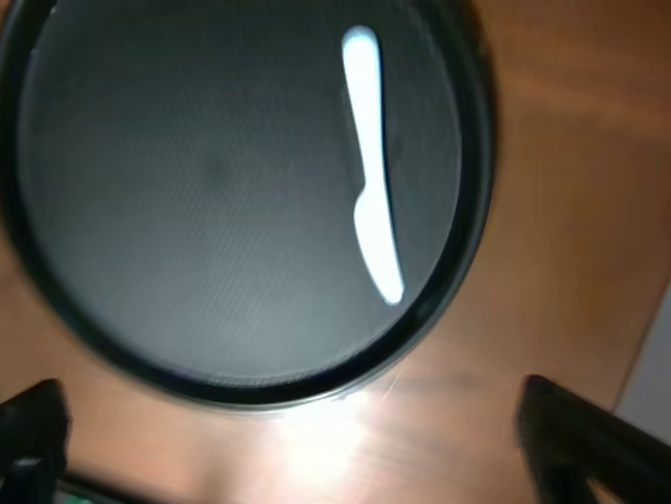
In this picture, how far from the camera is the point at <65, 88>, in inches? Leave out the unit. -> 12.5
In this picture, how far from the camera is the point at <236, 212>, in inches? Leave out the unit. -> 12.7
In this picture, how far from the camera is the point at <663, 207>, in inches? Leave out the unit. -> 11.5
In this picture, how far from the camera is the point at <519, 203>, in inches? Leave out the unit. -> 11.8
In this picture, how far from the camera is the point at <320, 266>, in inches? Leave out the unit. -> 12.8
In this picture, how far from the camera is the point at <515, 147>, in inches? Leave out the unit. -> 11.5
